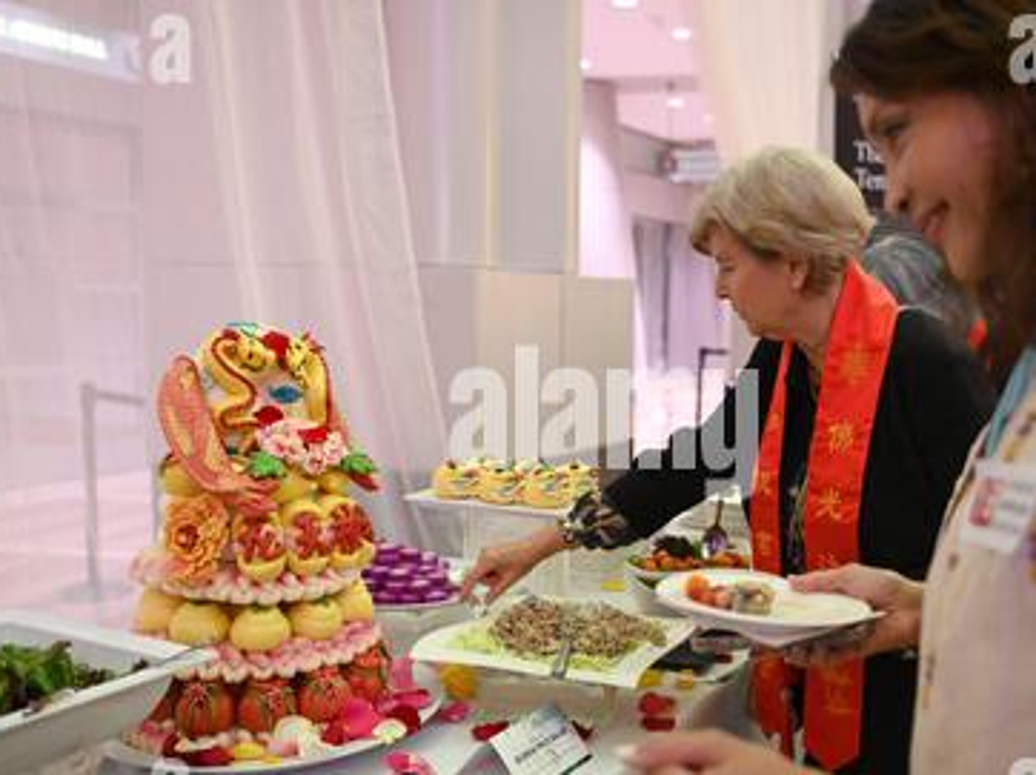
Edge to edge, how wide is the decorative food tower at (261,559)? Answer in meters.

0.31 m

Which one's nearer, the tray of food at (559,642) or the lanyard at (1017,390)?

the lanyard

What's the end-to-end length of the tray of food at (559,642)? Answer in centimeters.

38 cm

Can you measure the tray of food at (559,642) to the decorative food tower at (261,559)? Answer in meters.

0.44 m

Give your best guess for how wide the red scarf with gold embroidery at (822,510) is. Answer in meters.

0.15 m

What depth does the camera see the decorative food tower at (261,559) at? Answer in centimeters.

210 cm

